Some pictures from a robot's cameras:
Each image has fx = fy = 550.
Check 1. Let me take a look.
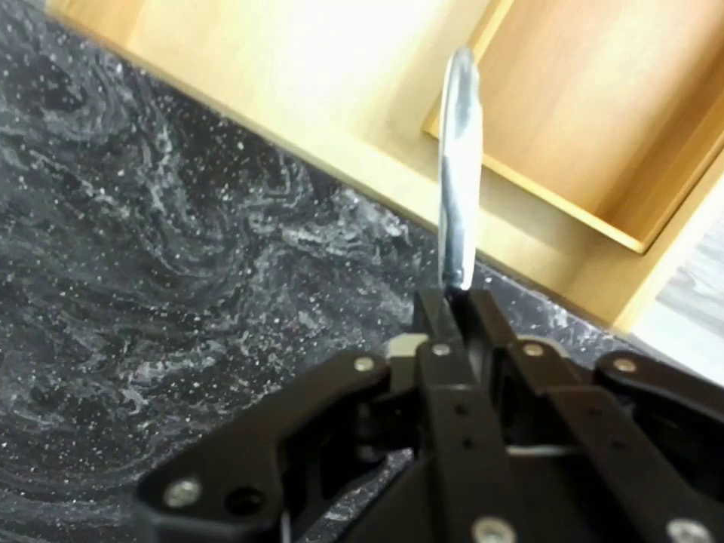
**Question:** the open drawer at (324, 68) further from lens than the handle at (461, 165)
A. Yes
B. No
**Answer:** A.

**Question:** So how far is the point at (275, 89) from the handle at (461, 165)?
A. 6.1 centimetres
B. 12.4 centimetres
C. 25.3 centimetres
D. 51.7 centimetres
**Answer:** C.

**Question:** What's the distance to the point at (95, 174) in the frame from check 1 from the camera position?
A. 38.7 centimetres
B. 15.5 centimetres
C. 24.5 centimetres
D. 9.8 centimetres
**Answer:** C.

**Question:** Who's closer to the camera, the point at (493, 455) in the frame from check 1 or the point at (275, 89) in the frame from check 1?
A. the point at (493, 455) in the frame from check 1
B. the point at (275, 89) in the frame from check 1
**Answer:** A.

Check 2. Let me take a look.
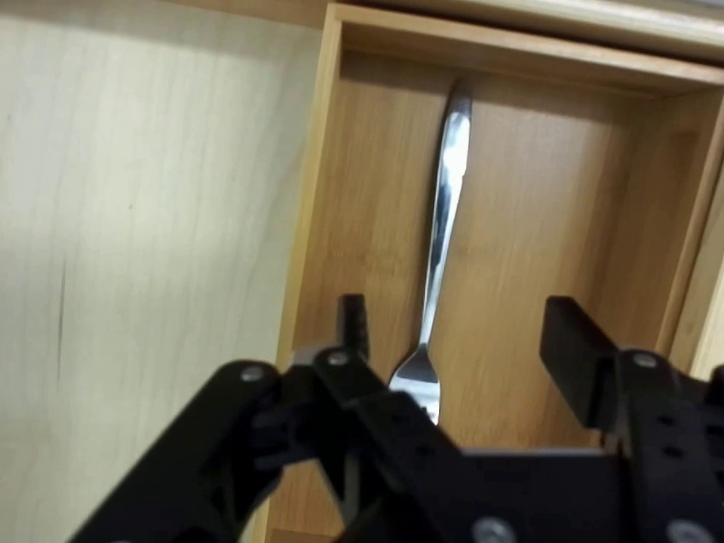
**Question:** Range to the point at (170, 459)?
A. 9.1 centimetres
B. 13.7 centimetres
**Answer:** A.

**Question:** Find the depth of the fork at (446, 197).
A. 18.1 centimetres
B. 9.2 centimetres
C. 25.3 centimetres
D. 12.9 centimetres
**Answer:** C.

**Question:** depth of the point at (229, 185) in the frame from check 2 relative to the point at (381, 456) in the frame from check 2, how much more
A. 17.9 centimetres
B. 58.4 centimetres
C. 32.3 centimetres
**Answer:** A.

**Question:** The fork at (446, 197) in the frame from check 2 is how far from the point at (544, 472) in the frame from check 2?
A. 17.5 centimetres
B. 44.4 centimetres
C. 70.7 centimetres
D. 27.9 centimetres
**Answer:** A.

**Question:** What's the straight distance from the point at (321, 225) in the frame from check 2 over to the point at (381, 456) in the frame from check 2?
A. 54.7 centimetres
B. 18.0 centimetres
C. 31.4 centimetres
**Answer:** B.

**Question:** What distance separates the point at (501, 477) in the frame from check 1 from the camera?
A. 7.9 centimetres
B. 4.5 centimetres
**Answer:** A.

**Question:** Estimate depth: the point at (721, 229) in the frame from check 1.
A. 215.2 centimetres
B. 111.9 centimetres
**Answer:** B.

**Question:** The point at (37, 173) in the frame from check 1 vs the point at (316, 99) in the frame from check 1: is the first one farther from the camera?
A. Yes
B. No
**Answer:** B.

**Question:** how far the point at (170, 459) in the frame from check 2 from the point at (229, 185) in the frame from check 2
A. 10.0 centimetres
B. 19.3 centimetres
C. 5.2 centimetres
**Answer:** B.

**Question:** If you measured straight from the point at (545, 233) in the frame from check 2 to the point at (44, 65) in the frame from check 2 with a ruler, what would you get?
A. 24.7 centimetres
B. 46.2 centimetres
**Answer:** A.

